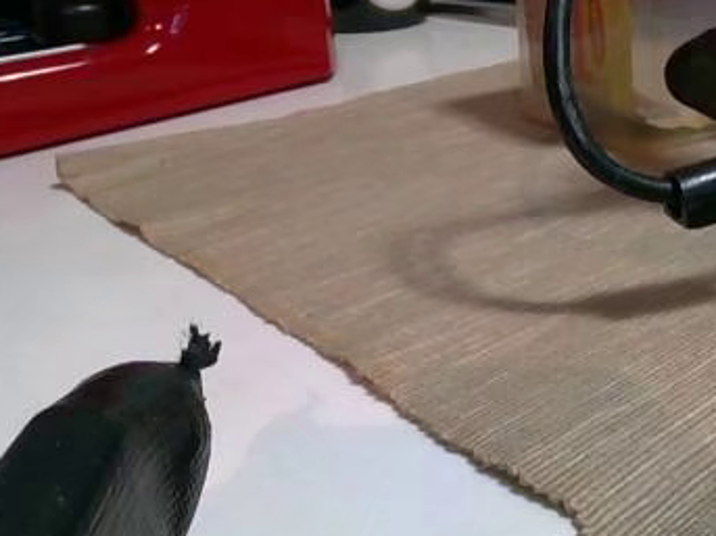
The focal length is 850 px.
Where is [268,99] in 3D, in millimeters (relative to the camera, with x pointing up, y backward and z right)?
(87, -445, -46)

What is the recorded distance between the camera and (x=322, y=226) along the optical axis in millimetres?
257

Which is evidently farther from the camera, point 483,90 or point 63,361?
point 483,90

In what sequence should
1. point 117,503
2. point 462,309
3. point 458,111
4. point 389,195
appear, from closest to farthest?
1. point 117,503
2. point 462,309
3. point 389,195
4. point 458,111

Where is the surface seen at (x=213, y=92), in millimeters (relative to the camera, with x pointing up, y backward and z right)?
(88, -437, -72)

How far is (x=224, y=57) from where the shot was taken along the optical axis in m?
0.437

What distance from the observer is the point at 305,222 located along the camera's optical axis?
0.262 m

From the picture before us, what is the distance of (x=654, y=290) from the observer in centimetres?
19.6

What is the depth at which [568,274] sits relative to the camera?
20.8cm

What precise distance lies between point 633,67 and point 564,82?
0.396 feet

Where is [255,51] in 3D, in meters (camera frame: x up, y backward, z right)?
(0.112, -0.446, -0.052)

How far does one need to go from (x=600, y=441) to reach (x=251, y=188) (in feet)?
0.597

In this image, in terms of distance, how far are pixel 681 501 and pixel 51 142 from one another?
0.341 metres

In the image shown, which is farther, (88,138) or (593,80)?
(88,138)

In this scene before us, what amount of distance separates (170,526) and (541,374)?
0.099 metres

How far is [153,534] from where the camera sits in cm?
8.2

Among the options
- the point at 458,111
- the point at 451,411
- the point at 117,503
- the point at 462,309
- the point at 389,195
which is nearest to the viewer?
the point at 117,503

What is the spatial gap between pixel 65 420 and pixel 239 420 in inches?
3.67

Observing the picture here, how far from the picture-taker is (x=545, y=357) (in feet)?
0.572

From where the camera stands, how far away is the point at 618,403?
0.156 metres

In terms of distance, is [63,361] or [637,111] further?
[637,111]

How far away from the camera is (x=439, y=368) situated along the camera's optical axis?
17.5 cm

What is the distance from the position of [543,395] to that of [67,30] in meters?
0.334
